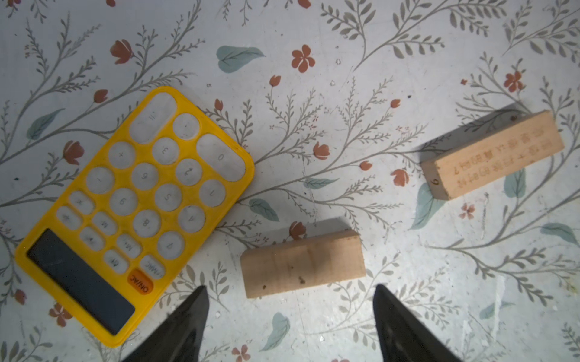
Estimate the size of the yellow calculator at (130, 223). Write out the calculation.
Physical span ≈ 14.1 cm
Edges: (62, 304), (215, 124)
Span in the image = √((215 − 62)² + (304 − 124)²) = 236 px
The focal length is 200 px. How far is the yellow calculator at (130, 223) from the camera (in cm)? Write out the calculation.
Depth = focal length × physical span / span in the image = 200 × 14.1 / 236 = 11.9 cm
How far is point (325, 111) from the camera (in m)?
0.140
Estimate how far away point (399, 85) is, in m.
0.139
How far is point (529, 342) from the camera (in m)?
0.136
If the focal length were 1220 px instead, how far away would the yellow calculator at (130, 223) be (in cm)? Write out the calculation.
Depth = focal length × physical span / span in the image = 1220 × 14.1 / 236 = 72.9 cm
